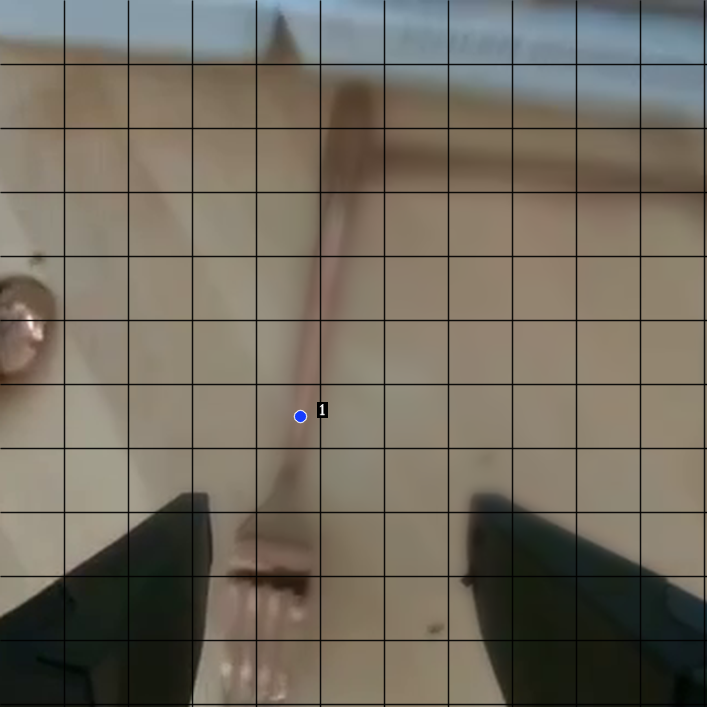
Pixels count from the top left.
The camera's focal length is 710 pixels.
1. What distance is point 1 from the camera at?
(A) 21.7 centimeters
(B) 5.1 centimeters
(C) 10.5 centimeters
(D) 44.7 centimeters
(A) 21.7 centimeters
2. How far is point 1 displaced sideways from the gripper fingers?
left 0.5 centimeters
